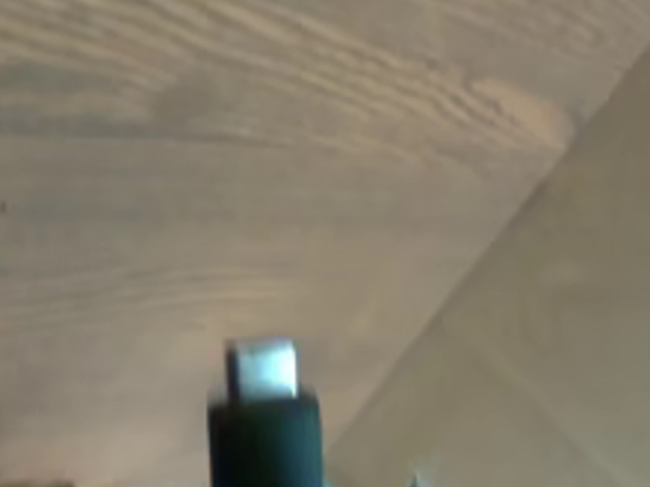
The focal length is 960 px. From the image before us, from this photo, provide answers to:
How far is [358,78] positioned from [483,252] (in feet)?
1.327

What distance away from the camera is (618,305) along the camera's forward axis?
35.12 inches

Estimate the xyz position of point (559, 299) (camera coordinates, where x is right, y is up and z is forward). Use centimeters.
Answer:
(20.0, -4.9, 91.5)

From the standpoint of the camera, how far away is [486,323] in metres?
0.949

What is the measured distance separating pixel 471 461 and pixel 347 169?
0.430 m

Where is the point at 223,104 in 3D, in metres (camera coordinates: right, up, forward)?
(-0.053, 0.071, 0.489)

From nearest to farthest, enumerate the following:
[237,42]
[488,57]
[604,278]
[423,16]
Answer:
[237,42]
[423,16]
[488,57]
[604,278]

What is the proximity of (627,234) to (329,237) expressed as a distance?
1.048 feet

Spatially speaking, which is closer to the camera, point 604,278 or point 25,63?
point 25,63

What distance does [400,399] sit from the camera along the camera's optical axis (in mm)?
994

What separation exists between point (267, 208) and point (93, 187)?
157 millimetres

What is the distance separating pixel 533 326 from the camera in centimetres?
92.8

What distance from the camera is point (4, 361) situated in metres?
0.500

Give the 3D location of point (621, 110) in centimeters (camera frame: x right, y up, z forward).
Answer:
(24.5, 11.5, 88.6)

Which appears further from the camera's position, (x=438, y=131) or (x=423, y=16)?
(x=438, y=131)

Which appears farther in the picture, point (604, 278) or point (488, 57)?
point (604, 278)

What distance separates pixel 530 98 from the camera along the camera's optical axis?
76.8 centimetres

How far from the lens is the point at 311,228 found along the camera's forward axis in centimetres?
65.5

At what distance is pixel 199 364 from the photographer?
0.674m

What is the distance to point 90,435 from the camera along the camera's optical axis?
0.630m

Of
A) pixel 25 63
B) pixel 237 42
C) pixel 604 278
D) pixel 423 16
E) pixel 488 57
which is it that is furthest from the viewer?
pixel 604 278

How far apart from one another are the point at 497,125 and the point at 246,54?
1.073ft

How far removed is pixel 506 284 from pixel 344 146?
1.229ft
